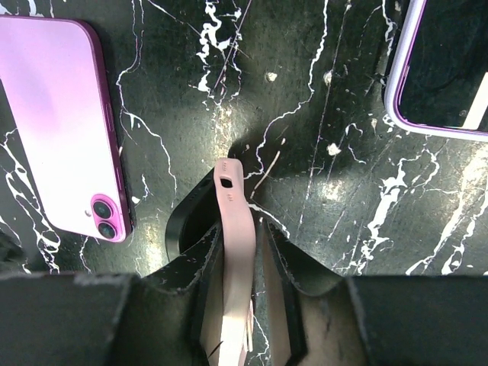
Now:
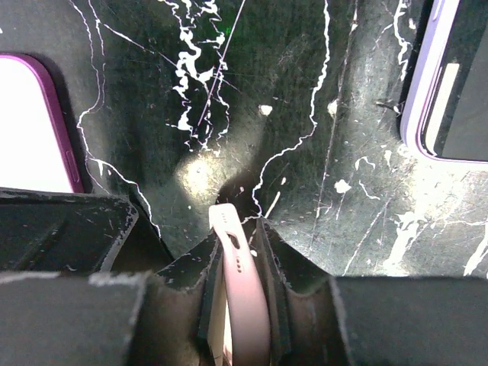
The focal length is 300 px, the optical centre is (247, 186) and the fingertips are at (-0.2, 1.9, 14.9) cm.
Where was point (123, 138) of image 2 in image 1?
[152, 96]
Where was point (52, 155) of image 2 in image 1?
[95, 107]
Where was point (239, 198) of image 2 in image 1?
[245, 155]
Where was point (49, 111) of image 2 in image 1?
[96, 69]
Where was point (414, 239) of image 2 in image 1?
[395, 204]
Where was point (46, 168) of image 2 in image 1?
[88, 120]
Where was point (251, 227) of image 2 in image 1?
[254, 182]
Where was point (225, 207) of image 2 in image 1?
[230, 161]
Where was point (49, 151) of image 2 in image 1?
[92, 104]
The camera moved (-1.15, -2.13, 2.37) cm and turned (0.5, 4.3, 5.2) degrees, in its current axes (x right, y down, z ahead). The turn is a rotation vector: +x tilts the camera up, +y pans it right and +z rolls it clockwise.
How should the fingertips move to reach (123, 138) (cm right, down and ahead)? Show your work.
In image 1: (152, 96)
Lens distortion: small
Corrected for the turn = (152, 96) rotated by (-0.5, -4.3, -5.2) degrees = (119, 107)
Disparity in y = 107 - 138 = -31 px
Pixels from centre = 107 - 186 = -79 px
Depth = (focal length × move down - pixels from centre × move ahead) / disparity = (300 × (-2.13) - (-79) × 2.37) / (-31) = (-639 - (-187.23)) / (-31) = -451.77 / (-31) = 14.6 cm
Right of the camera = (x - centre x) × depth / focal length = (123 - 247) × 14.6 / 300 = -6.0 cm
Down from the camera = (y - centre y) × depth / focal length = (138 - 186) × 14.6 / 300 = -2.3 cm
From the fingertips = (right, down, depth) - fingertips = (-6.0, -2.3, 14.6) - (-0.2, 1.9, 14.9) = (-5.8, -4.2, -0.3) cm
Is that point where the fingertips would close? no
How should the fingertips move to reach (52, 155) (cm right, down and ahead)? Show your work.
In image 1: (95, 107)
Lens distortion: small
Corrected for the turn = (95, 107) rotated by (-0.5, -4.3, -5.2) degrees = (59, 122)
Disparity in y = 122 - 155 = -33 px
Pixels from centre = 122 - 186 = -64 px
Depth = (focal length × move down - pixels from centre × move ahead) / disparity = (300 × (-2.13) - (-64) × 2.37) / (-33) = (-639 - (-151.68)) / (-33) = -487.32 / (-33) = 14.8 cm
Right of the camera = (x - centre x) × depth / focal length = (52 - 247) × 14.8 / 300 = -9.6 cm
Down from the camera = (y - centre y) × depth / focal length = (155 - 186) × 14.8 / 300 = -1.5 cm
From the fingertips = (right, down, depth) - fingertips = (-9.6, -1.5, 14.8) - (-0.2, 1.9, 14.9) = (-9.4, -3.4, -0.1) cm
Is that point where the fingertips would close? no
